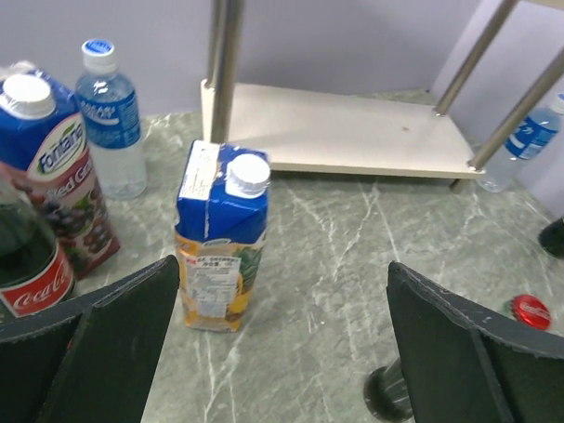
lateral gap from the gripper to the red cap (centimeters): right: 16.5
the Coca-Cola bottle at (35, 271) lateral displacement from the gripper axis (centimeters): left: 17.8
gripper tip distance to the blue label at (112, 123) (centimeters): 35.6
forward reach from fingertips to the Coca-Cola bottle at (35, 271) (centimeters): 5.2
